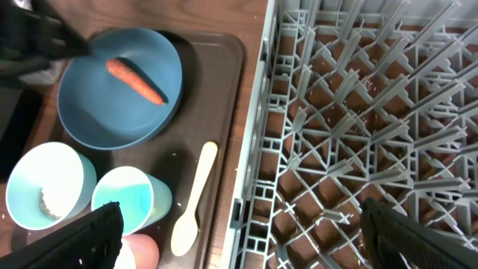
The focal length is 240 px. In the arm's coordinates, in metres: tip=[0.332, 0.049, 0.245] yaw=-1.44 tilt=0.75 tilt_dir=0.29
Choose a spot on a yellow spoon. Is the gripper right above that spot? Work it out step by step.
Yellow spoon: pixel (184, 231)
Spot straight below the gripper: (262, 213)
Error right in the picture ≈ -0.107 m
Error up in the picture ≈ -0.024 m
Picture right, in the arm's axes = (cos(yaw), sin(yaw)) = (cos(-1.44), sin(-1.44)) = (0.130, -0.991)
Picture up, in the arm's axes = (-sin(yaw), cos(yaw)) = (0.991, 0.130)
Move = error right × picture right + error up × picture up = -0.107 × (0.130, -0.991) + (-0.024) × (0.991, 0.130) = (-0.038, 0.103) m
Target = tip + move = (0.332, 0.049) + (-0.038, 0.103) = (0.294, 0.152) m
Distance to move = √((-0.038)² + 0.103²) = 0.110 m
Lined up (within 0.02 m)? 0.110 ≥ 0.02, so no
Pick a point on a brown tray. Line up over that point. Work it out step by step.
Brown tray: pixel (165, 156)
Spot straight below the gripper: (262, 213)
Error right in the picture ≈ -0.147 m
Error up in the picture ≈ 0.081 m
Picture right, in the arm's axes = (cos(yaw), sin(yaw)) = (cos(-1.44), sin(-1.44)) = (0.130, -0.991)
Picture up, in the arm's axes = (-sin(yaw), cos(yaw)) = (0.991, 0.130)
Move = error right × picture right + error up × picture up = -0.147 × (0.130, -0.991) + 0.081 × (0.991, 0.130) = (0.061, 0.156) m
Target = tip + move = (0.332, 0.049) + (0.061, 0.156) = (0.393, 0.205) m
Distance to move = √(0.061² + 0.156²) = 0.168 m
Already lined up (within 0.02 m)? 0.168 ≥ 0.02, so no
